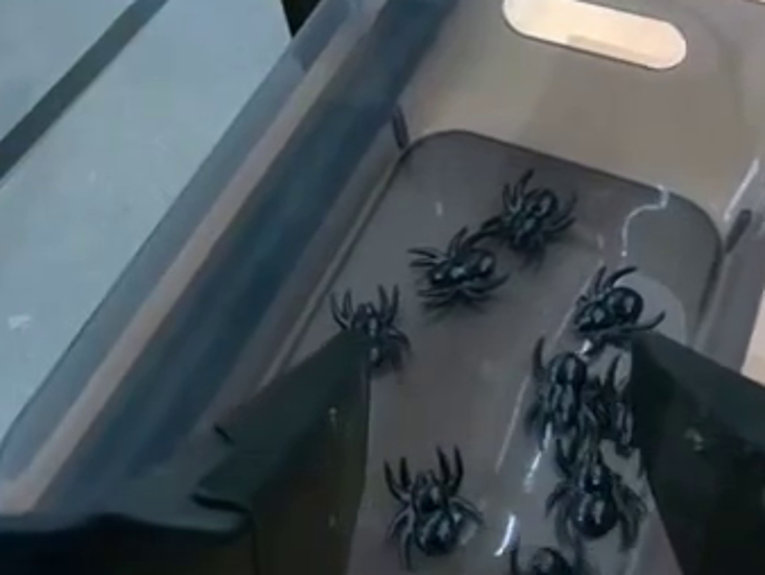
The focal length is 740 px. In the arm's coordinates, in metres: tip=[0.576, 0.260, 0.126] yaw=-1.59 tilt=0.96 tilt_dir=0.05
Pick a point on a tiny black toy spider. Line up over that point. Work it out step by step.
Tiny black toy spider: pixel (437, 512)
Spot straight below the gripper: (515, 544)
Error right in the image ≈ -0.021 m
Error up in the image ≈ 0.009 m
Image right, in the arm's axes = (cos(yaw), sin(yaw)) = (cos(-1.59), sin(-1.59)) = (-0.019, -1.000)
Image up, in the arm's axes = (-sin(yaw), cos(yaw)) = (1.000, -0.019)
Move = error right × image right + error up × image up = -0.021 × (-0.019, -1.000) + 0.009 × (1.000, -0.019) = (0.009, 0.021) m
Target = tip + move = (0.576, 0.260) + (0.009, 0.021) = (0.585, 0.281) m
Length of the move = √(0.009² + 0.021²) = 0.023 m
Lined up before the move (within 0.02 m)? 0.023 ≥ 0.02, so no
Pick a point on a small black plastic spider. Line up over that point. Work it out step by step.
Small black plastic spider: pixel (607, 322)
Spot straight below the gripper: (515, 544)
Error right in the image ≈ 0.034 m
Error up in the image ≈ 0.066 m
Image right, in the arm's axes = (cos(yaw), sin(yaw)) = (cos(-1.59), sin(-1.59)) = (-0.019, -1.000)
Image up, in the arm's axes = (-sin(yaw), cos(yaw)) = (1.000, -0.019)
Move = error right × image right + error up × image up = 0.034 × (-0.019, -1.000) + 0.066 × (1.000, -0.019) = (0.065, -0.035) m
Target = tip + move = (0.576, 0.260) + (0.065, -0.035) = (0.641, 0.225) m
Length of the move = √(0.065² + (-0.035)²) = 0.074 m
Lined up before the move (within 0.02 m)? 0.074 ≥ 0.02, so no
